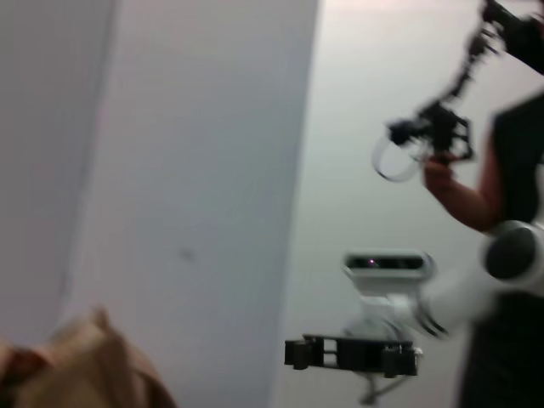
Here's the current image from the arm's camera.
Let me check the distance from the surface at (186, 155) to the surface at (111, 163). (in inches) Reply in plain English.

5.5 inches or so.

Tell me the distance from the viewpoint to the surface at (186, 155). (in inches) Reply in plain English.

The surface at (186, 155) sits about 39.2 inches away.

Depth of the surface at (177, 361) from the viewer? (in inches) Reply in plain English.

I'd say 38.7 inches.

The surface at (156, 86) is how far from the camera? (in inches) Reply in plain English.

38.5 inches, roughly.

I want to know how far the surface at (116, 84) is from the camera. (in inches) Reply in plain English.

About 37.4 inches.

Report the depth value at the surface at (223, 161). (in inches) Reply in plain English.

I'd say 40.4 inches.

